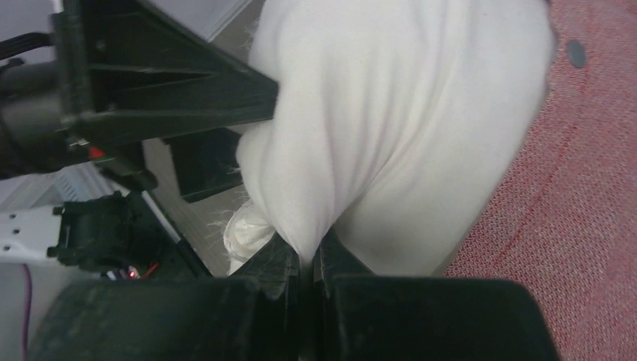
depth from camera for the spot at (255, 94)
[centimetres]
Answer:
around 14.5 centimeters
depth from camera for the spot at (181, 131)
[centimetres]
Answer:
around 13.9 centimeters
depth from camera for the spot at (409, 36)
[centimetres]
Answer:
around 15.6 centimeters
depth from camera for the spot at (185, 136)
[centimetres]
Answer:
around 23.7 centimeters
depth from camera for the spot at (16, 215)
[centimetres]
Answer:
around 35.3 centimeters
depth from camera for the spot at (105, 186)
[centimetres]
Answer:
around 55.9 centimeters
